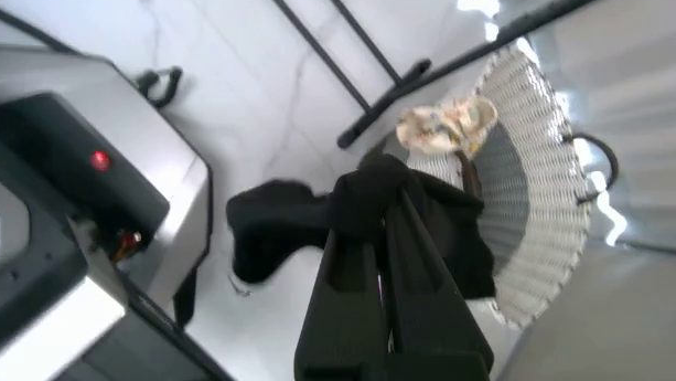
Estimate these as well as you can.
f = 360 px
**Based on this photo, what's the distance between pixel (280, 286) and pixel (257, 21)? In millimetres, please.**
699

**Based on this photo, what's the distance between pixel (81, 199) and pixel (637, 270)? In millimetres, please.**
1591

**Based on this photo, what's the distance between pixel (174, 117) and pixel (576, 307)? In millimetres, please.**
1389

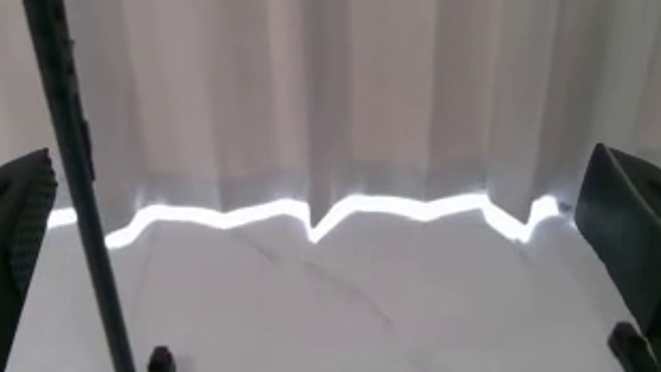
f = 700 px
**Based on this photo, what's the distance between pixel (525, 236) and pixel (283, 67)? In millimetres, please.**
568

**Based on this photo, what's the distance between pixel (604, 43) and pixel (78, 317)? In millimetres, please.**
1057

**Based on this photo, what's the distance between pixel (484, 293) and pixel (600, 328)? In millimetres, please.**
188

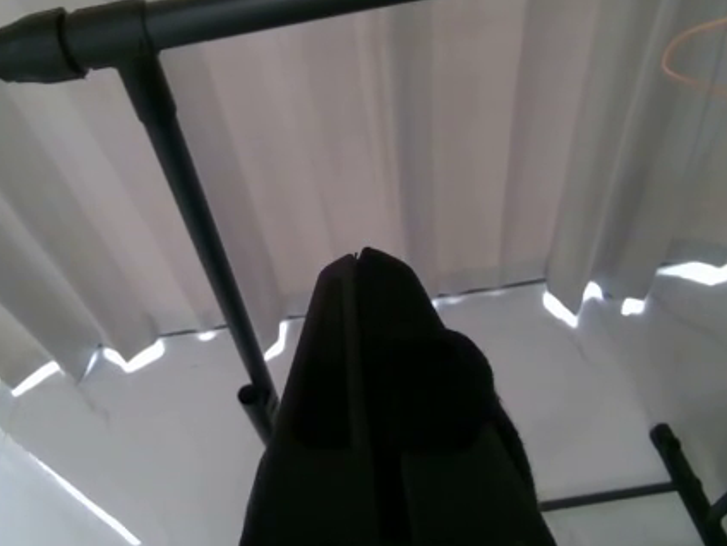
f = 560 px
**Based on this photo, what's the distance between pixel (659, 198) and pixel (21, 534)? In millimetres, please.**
1635

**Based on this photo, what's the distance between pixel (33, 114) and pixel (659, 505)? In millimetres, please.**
1439

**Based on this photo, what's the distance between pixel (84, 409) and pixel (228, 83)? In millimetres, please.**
969

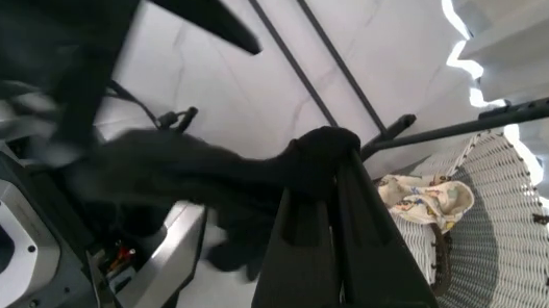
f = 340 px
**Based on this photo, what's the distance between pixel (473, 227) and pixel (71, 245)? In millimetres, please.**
887

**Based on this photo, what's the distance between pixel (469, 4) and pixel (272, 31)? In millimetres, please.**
769

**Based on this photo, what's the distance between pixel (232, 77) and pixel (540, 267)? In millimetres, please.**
888

